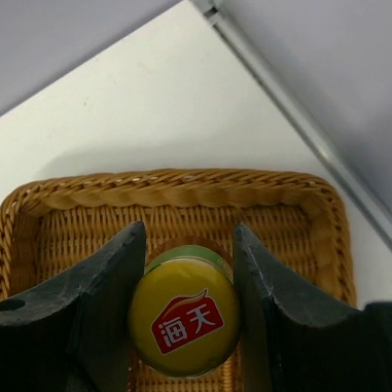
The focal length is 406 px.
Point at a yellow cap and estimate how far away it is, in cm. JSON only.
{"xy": [182, 318], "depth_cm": 11.1}
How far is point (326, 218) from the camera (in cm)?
34.4
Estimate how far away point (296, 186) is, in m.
0.338
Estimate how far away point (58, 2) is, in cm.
34.0
